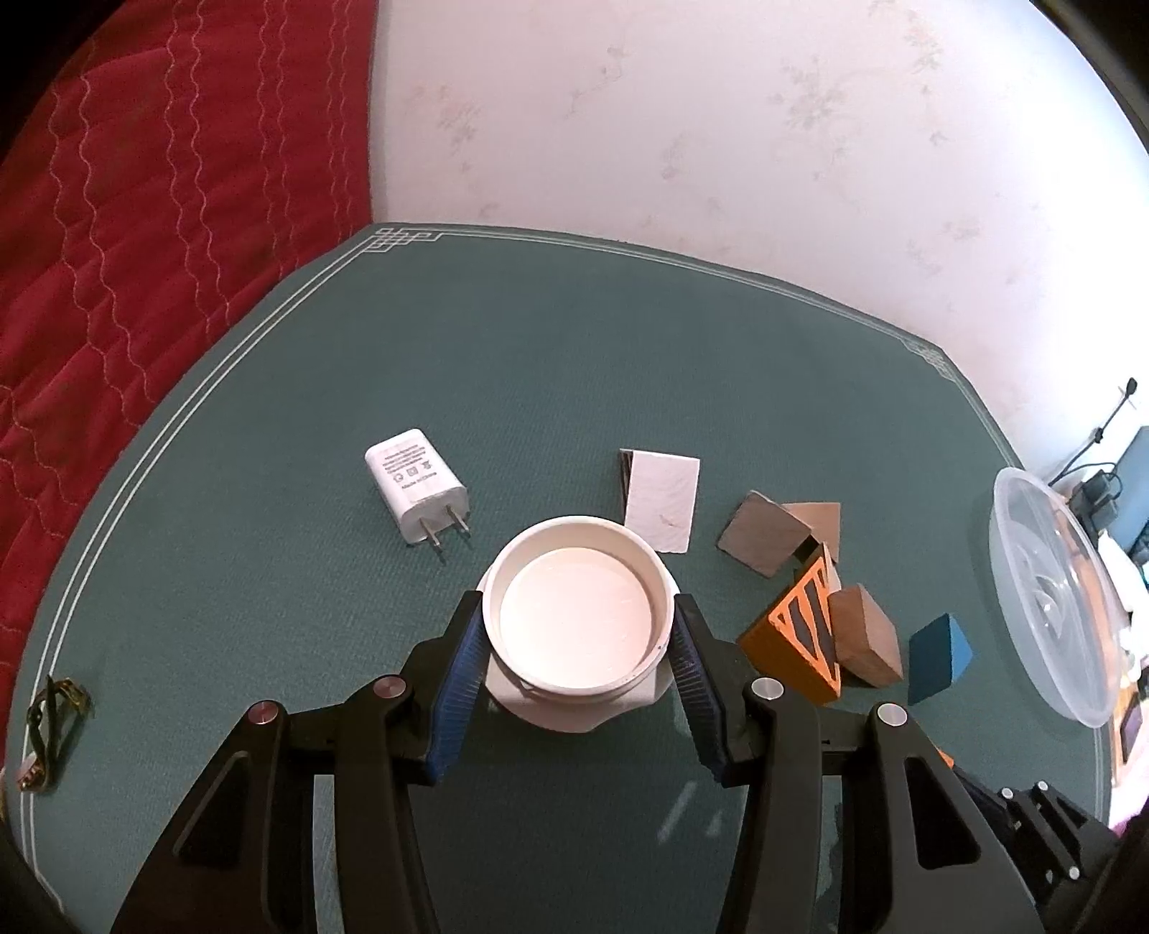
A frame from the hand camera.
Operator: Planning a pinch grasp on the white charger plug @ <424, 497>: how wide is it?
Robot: 0.029 meters
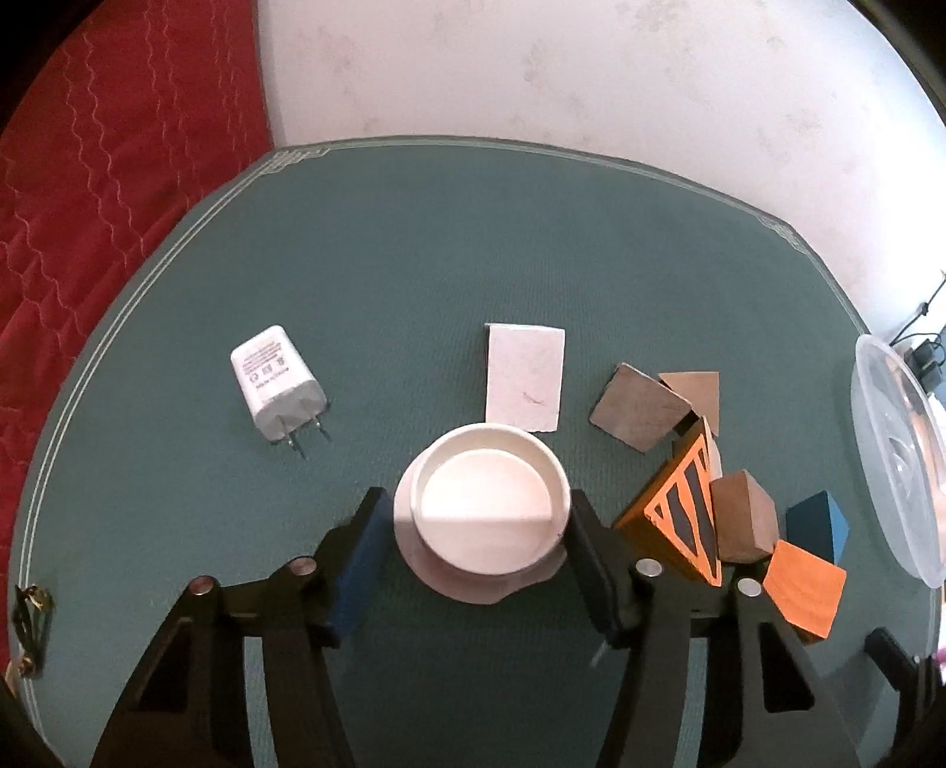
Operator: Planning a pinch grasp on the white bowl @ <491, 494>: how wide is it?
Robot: 0.048 meters
